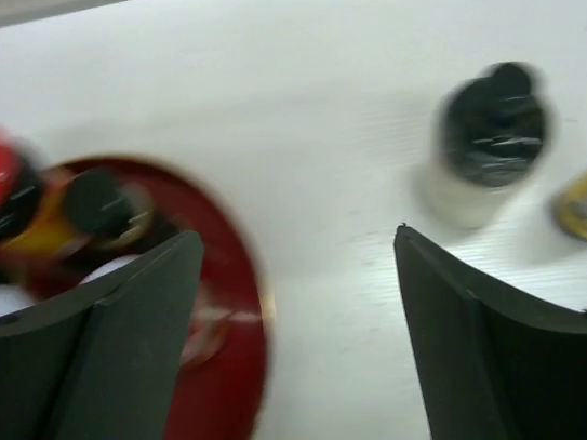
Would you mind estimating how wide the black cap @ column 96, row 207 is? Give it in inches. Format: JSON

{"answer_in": 1.4}

